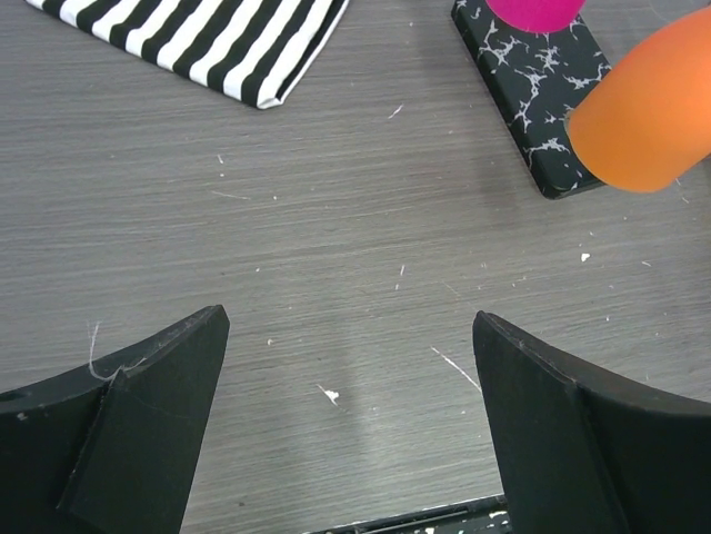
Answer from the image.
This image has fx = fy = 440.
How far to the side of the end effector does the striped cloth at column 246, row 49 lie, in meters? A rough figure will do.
0.11m to the left
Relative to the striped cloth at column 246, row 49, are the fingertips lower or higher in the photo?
lower
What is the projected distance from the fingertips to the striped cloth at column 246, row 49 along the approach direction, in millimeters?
~380mm
